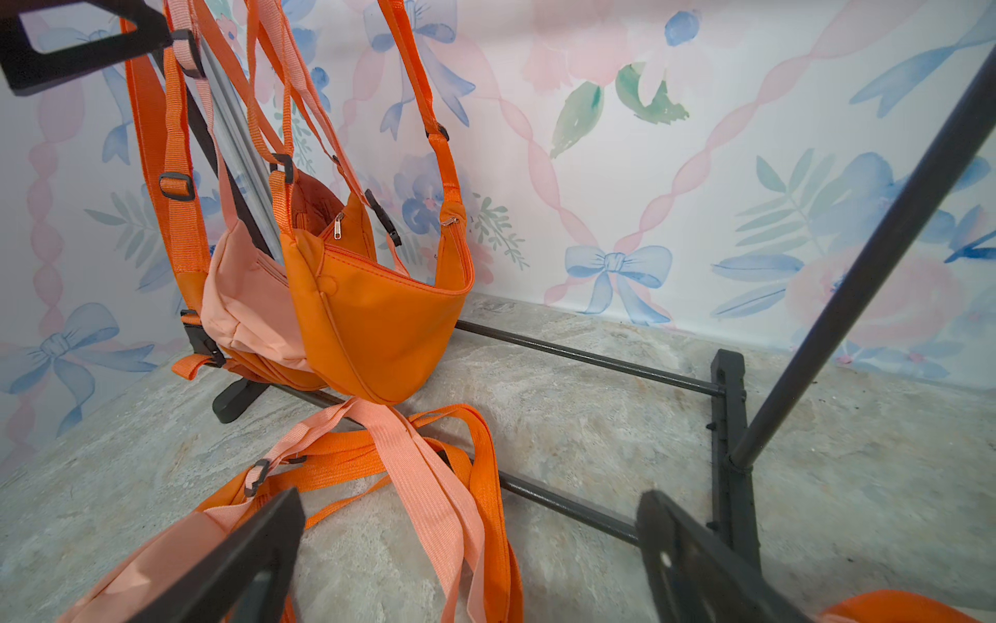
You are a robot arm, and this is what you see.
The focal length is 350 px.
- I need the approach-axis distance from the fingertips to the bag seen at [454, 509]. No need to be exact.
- 14cm
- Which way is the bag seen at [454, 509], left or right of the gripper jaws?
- left
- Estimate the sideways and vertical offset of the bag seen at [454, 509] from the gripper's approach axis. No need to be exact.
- 2cm to the left; 20cm down
